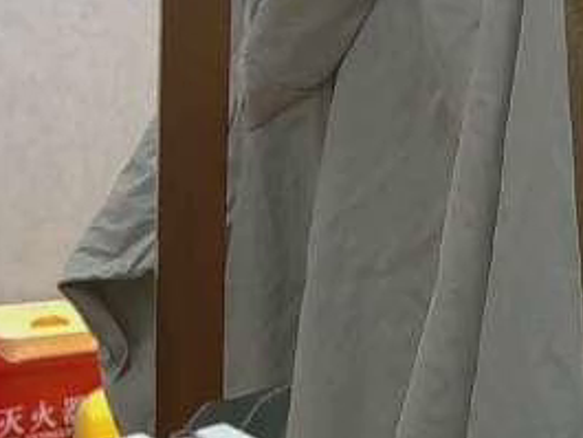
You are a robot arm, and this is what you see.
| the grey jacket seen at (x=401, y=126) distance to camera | 0.41 m |
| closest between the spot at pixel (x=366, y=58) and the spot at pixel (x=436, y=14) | The spot at pixel (x=436, y=14) |
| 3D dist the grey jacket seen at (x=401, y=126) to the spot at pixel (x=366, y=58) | 0.05 m |
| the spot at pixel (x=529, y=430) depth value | 0.31 m |
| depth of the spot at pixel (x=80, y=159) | 2.07 m |
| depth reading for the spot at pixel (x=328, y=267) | 0.45 m |
